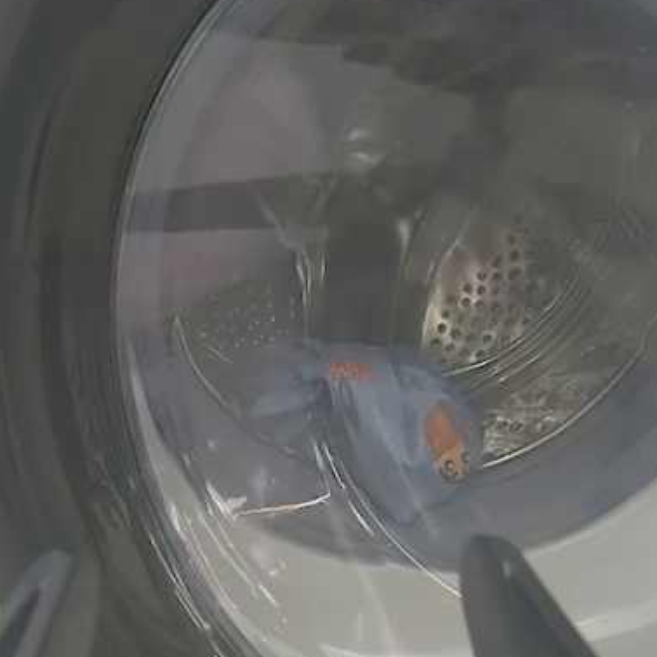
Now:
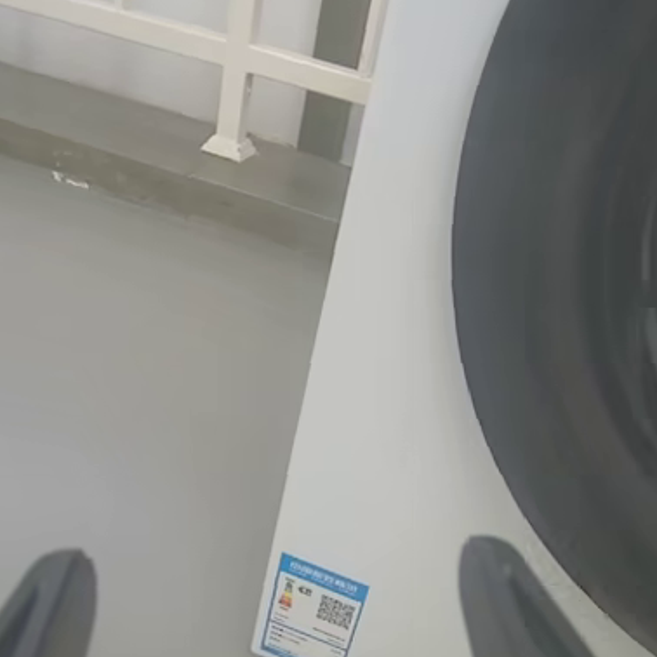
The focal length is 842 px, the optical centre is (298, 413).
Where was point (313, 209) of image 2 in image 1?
out of view
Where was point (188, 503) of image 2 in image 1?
out of view
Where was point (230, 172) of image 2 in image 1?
out of view
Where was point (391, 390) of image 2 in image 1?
out of view
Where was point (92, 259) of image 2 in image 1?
out of view
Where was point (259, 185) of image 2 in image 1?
out of view
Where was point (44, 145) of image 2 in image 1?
out of view
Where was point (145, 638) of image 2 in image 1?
out of view
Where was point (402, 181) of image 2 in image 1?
out of view
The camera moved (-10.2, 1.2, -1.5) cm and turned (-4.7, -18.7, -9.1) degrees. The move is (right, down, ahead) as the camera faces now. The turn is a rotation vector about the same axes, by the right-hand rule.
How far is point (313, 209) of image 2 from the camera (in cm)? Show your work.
Same point in image 1: out of view, so can't triangulate
Estimated depth ≈ 114.0 cm
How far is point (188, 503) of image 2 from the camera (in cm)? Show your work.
Same point in image 1: out of view, so can't triangulate
Estimated depth ≈ 78.1 cm
